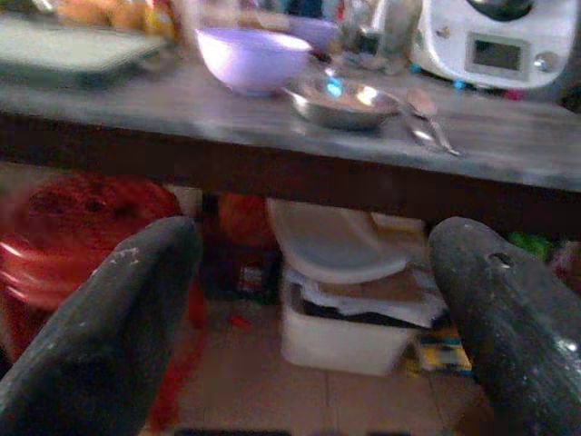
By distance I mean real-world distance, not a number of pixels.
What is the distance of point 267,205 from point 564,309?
896 millimetres

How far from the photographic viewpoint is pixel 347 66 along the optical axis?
824mm

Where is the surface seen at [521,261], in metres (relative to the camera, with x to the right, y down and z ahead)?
(0.045, 0.009, 0.074)

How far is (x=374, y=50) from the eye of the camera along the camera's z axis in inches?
33.43

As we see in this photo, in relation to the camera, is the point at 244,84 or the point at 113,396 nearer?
the point at 113,396

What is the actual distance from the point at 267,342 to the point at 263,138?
73.6 centimetres

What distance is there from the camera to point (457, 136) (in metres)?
0.483

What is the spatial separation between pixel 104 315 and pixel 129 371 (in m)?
0.011

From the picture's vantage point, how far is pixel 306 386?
944 mm

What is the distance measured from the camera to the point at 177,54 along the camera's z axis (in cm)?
66.9

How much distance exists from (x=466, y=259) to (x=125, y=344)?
0.235 ft

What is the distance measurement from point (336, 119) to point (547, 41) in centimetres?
58.1

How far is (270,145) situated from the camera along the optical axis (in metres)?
0.438

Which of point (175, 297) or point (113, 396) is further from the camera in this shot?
point (175, 297)

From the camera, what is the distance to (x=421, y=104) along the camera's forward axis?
0.564 m

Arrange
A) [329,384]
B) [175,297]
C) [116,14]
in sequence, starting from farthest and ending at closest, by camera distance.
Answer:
[329,384]
[116,14]
[175,297]

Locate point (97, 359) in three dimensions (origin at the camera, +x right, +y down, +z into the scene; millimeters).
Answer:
(-32, 22, 58)

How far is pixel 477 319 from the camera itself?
76mm

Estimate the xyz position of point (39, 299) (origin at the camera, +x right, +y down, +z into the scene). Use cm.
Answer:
(-45.5, 14.4, 63.9)

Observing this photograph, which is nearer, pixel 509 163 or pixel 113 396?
pixel 113 396

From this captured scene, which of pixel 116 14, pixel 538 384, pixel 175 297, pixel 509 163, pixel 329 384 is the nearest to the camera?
pixel 538 384

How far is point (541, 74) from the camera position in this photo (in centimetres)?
75.1

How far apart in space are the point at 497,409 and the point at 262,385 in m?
0.945
